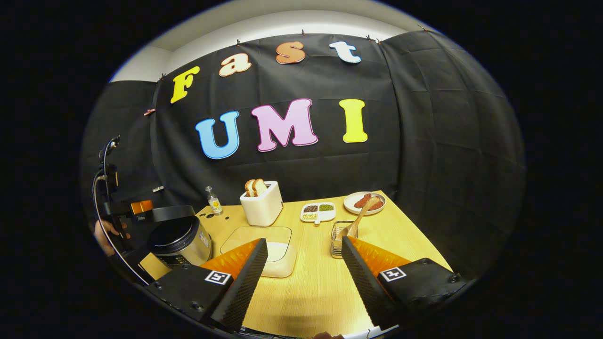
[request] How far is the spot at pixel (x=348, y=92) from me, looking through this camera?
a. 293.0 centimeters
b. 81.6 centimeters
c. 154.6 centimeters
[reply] b.
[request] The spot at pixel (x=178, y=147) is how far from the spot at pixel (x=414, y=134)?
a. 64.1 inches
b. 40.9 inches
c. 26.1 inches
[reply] a.
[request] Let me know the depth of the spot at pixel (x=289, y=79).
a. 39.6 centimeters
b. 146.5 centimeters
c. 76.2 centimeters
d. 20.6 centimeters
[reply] c.
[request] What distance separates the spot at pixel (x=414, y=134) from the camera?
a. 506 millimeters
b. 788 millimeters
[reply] b.
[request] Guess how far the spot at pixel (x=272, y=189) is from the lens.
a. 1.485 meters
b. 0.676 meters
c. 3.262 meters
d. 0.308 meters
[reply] b.
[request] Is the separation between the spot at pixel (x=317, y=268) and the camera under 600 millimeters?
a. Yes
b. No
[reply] a.
